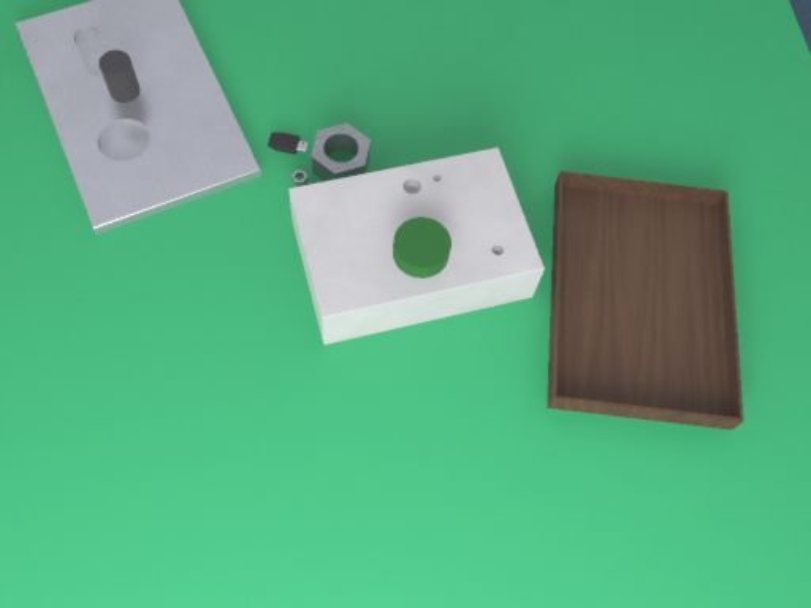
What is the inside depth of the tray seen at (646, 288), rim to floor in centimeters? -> around 1.6 cm
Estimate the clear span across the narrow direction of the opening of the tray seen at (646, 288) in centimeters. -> around 11.7 cm
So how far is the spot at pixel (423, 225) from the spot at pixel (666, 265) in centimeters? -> around 18.4 cm
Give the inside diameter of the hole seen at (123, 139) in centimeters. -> around 3.7 cm
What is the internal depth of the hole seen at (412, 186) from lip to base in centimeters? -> around 0.9 cm
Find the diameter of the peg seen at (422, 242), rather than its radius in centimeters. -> around 3.7 cm
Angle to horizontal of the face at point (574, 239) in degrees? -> around 0 deg
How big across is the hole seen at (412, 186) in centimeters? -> around 1.2 cm
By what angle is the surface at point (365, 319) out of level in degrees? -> around 90 deg
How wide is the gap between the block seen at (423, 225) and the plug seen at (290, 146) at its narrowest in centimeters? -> around 5.4 cm
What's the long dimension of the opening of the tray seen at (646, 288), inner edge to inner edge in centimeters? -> around 16.9 cm
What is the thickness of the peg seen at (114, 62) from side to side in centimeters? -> around 2.2 cm
